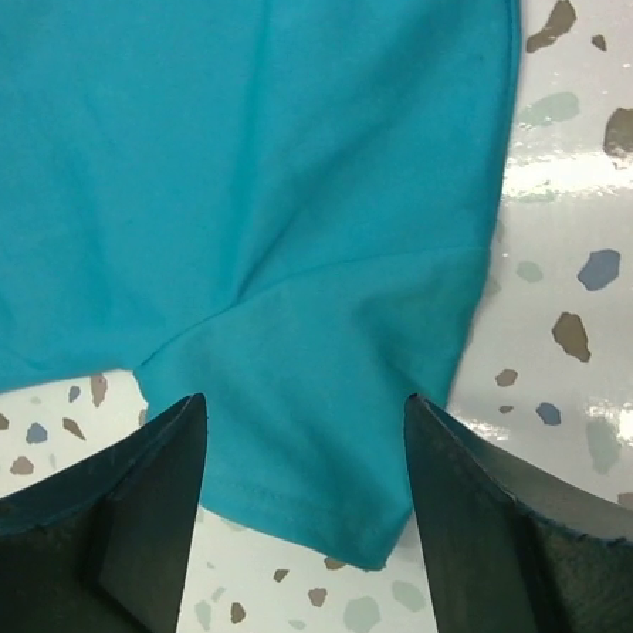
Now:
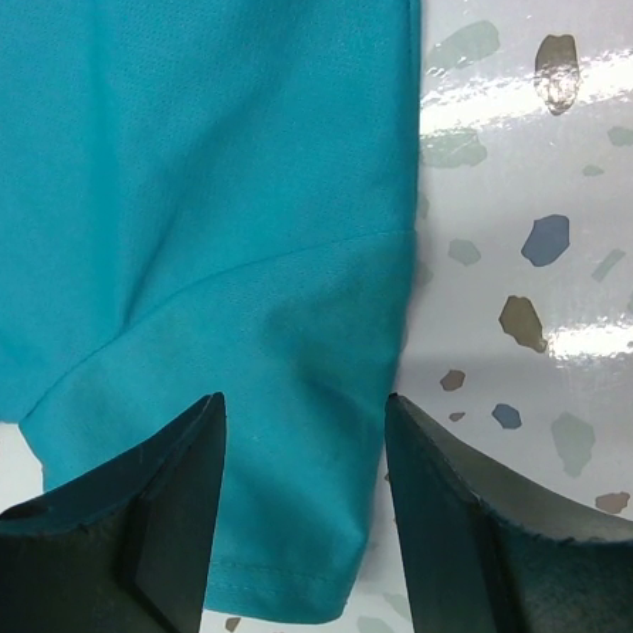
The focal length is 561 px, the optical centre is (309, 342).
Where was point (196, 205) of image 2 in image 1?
[314, 208]
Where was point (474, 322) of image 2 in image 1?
[530, 331]
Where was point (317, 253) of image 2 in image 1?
[407, 258]
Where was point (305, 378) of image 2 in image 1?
[382, 359]
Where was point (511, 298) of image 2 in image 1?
[564, 314]
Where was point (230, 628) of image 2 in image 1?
[278, 578]
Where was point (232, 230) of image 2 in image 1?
[340, 232]
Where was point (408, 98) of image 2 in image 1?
[498, 144]
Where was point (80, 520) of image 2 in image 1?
on the gripper
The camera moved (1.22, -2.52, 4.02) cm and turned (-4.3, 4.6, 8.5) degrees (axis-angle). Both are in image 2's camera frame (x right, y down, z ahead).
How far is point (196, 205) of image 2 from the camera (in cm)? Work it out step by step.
In image 1: (314, 208)
Lens distortion: small
With the camera's turn undone = (314, 208) rotated by (4.3, -4.6, -8.5) degrees = (245, 166)
Parallax in x = 245 − 196 = 49 px
Pixels from centre = 245 − 309 = -64 px
Depth = (focal length × move right − pixels from centre × move ahead) ÷ parallax = (561 × 1.22 − (-64) × 4.02) ÷ 49 = (684.42 − (-257.28)) ÷ 49 = 941.7 ÷ 49 = 19.2 cm
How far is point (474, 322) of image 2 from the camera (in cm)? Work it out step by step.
In image 1: (530, 331)
Lens distortion: small
With the camera's turn undone = (530, 331) rotated by (4.3, -4.6, -8.5) degrees = (474, 261)
Parallax in y = 261 − 322 = -61 px
Pixels from centre = 261 − 342 = -81 px
Depth = (focal length × move down − pixels from centre × move ahead) ÷ parallax = (561 × (-2.52) − (-81) × 4.02) ÷ (-61) = (-1413.72 − (-325.62)) ÷ (-61) = -1088.1 ÷ (-61) = 17.8 cm
